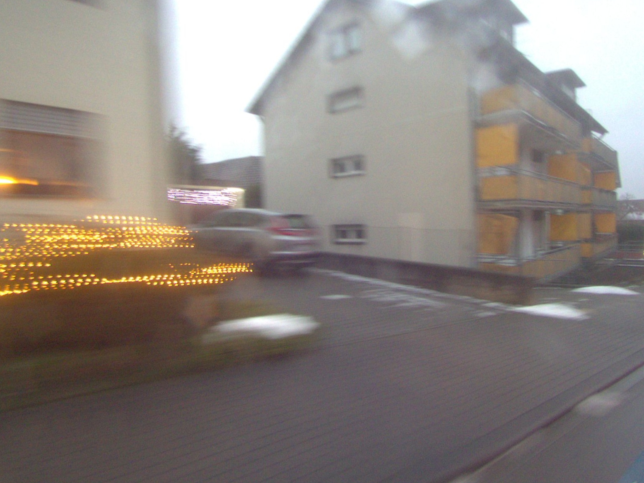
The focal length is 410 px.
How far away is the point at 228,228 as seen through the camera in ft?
35.9

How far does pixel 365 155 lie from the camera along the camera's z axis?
16.9 m

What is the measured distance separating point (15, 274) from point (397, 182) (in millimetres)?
13855

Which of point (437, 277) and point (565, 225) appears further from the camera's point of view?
point (565, 225)

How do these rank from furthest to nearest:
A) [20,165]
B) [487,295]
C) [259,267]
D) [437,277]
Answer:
[259,267] > [437,277] > [487,295] > [20,165]

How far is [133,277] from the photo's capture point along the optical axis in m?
3.78

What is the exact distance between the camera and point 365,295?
8.20 metres

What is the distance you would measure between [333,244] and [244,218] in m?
7.83

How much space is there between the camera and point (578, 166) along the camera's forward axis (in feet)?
73.6

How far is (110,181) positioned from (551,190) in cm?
1506

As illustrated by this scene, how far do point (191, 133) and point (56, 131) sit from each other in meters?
1.98

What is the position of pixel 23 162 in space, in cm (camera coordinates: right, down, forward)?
(-425, -108, 600)

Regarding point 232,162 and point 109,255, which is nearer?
point 109,255

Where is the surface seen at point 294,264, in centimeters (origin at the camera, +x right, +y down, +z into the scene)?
(-71, 59, 1093)

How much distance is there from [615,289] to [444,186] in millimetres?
5999

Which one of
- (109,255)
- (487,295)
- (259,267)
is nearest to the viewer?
(109,255)

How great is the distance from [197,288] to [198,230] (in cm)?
730

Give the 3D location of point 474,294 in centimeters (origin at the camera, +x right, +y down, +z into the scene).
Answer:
(331, 110, 880)

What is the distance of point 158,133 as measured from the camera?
6.94m

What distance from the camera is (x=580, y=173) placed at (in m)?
22.3

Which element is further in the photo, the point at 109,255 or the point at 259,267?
the point at 259,267

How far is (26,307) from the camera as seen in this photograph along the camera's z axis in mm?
3390

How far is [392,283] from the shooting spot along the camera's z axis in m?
9.95
